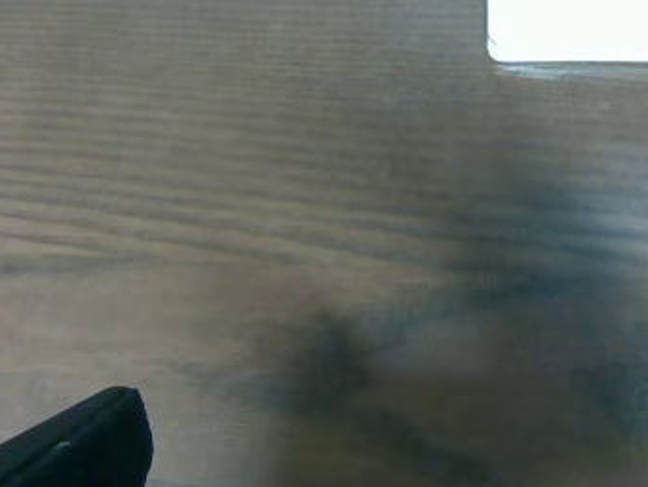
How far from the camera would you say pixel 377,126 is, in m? About 0.22 m
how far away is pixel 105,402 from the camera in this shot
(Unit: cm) About 10 cm
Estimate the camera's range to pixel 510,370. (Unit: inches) About 7 in
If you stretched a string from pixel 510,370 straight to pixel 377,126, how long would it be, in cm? About 10 cm
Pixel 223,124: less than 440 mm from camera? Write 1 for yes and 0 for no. 1
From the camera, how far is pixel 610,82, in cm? About 21 cm
